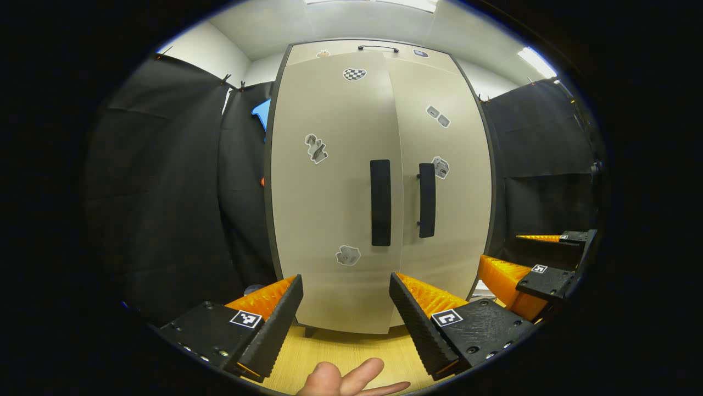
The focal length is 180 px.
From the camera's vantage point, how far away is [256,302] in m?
0.085

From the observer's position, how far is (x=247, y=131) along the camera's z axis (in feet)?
2.363

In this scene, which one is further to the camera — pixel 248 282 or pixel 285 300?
pixel 248 282

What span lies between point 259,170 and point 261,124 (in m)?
0.286

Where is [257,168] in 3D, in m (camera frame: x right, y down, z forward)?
(-0.458, -0.176, 0.752)

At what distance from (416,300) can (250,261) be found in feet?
2.984

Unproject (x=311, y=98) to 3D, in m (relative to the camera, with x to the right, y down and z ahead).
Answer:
(-0.066, -0.189, 0.237)

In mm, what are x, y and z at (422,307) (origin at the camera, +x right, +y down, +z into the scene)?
(44, 75, 84)

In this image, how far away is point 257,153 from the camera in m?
0.753

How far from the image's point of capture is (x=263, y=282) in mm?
772

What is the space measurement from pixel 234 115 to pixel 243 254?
82.7 centimetres

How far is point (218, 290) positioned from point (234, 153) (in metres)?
0.784

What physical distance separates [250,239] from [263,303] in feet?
2.586

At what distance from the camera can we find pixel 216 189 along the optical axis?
63.9cm

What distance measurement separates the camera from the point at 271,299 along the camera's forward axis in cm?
9.4

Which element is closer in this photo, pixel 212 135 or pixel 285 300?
pixel 285 300

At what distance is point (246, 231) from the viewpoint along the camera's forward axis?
0.724 m

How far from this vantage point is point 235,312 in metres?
0.063

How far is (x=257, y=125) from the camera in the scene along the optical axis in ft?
2.447

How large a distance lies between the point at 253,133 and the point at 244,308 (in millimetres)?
921

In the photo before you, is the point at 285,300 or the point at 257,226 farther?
the point at 257,226
